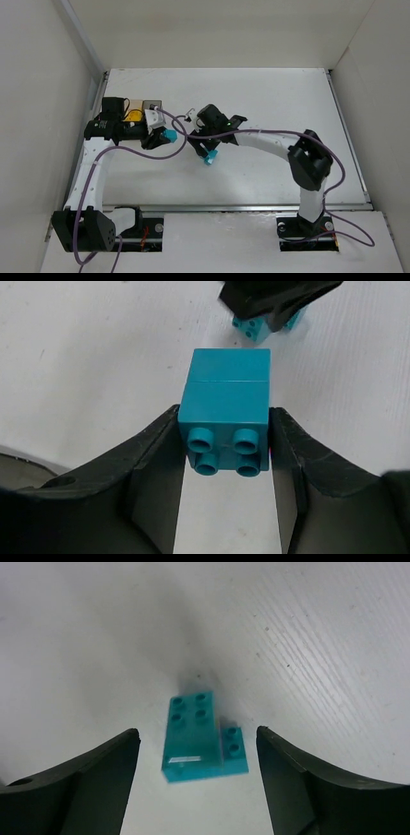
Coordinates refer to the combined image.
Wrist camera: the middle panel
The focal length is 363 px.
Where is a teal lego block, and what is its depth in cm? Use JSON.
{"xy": [224, 411], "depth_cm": 12.6}
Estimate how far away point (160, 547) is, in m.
0.10
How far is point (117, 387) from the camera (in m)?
0.38
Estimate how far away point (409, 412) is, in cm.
34.9
